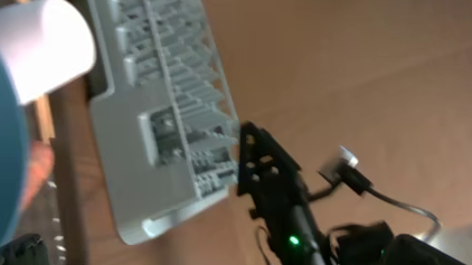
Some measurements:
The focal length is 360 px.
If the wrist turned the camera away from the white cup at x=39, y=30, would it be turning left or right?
Right

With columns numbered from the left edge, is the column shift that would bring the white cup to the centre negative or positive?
Positive

